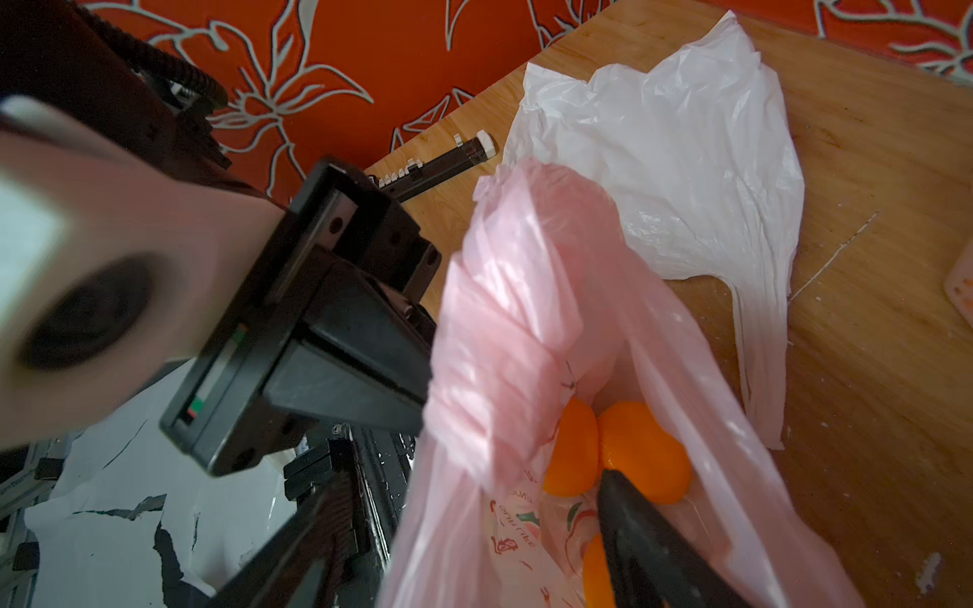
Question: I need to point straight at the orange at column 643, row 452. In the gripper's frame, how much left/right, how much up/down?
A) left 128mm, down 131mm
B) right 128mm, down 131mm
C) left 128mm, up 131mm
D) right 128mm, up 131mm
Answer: B

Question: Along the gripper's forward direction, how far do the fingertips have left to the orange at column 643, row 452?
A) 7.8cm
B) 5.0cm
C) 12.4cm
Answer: C

